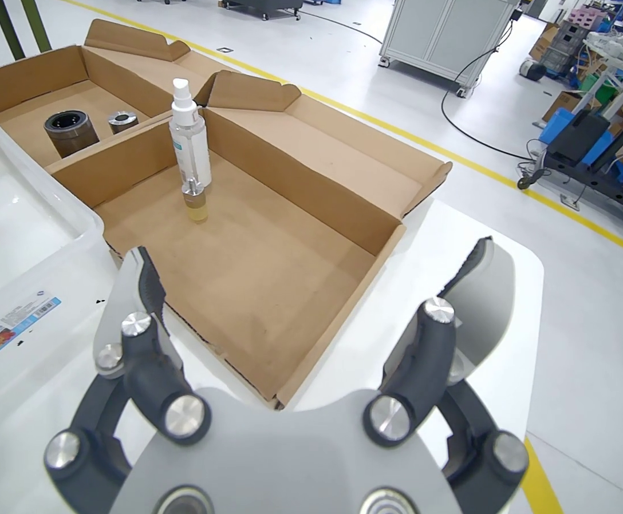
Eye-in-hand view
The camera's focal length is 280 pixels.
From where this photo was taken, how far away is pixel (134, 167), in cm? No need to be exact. about 34 cm
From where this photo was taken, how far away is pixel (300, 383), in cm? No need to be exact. about 20 cm
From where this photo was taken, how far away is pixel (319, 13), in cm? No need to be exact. about 348 cm
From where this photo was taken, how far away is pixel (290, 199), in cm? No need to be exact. about 38 cm
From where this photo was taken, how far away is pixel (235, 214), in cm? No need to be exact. about 36 cm
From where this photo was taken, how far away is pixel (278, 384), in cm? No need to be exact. about 26 cm
